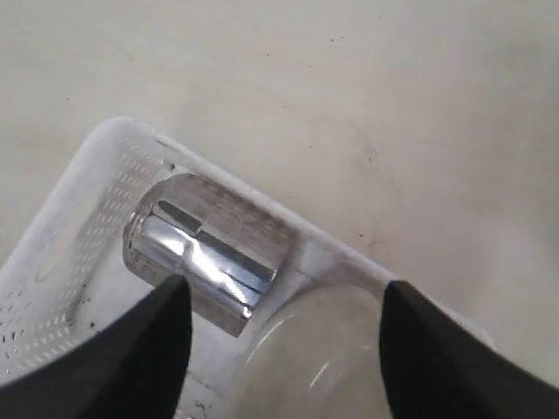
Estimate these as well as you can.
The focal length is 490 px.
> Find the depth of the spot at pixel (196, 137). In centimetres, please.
32.0 centimeters.
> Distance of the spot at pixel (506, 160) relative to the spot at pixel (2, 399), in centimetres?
31.1 centimeters.
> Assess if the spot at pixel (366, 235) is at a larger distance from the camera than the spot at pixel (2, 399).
Yes.
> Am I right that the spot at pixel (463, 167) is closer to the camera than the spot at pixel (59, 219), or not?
No.
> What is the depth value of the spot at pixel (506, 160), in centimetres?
31.2 centimeters.
